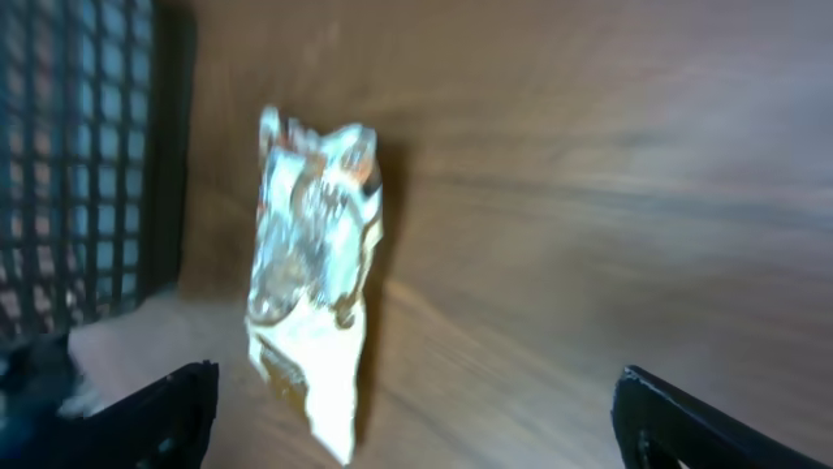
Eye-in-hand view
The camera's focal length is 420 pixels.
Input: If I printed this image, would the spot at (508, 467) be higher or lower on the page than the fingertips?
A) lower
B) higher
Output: A
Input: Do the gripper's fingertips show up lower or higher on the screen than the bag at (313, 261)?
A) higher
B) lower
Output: B
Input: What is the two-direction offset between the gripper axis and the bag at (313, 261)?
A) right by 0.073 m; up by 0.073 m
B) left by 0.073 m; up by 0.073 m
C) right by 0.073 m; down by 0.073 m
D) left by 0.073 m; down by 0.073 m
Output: D
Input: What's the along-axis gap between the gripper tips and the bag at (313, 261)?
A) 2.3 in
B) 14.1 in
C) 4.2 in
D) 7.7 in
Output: D
